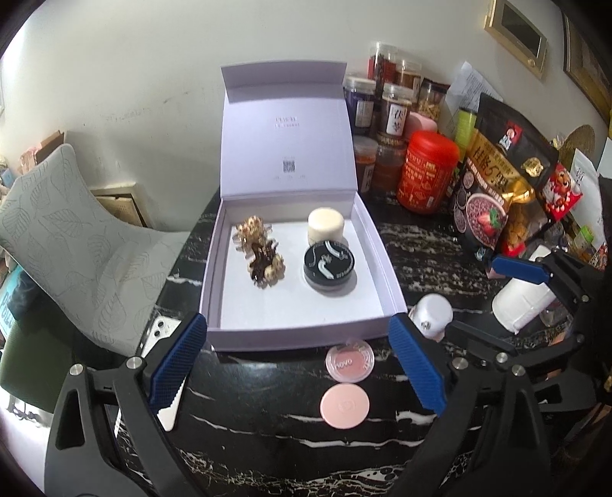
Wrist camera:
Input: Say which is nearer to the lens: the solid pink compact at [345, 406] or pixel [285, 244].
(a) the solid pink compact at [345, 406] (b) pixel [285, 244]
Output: (a) the solid pink compact at [345, 406]
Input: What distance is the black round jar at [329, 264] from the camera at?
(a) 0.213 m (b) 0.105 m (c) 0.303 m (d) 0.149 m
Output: (c) 0.303 m
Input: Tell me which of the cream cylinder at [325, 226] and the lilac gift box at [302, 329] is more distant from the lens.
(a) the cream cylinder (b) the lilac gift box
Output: (a) the cream cylinder
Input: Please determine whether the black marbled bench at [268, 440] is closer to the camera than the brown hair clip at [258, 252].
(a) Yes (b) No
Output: (a) Yes
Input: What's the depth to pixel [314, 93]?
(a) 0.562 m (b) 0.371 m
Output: (b) 0.371 m
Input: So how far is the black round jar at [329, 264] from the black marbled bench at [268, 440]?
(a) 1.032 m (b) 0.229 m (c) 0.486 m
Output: (b) 0.229 m
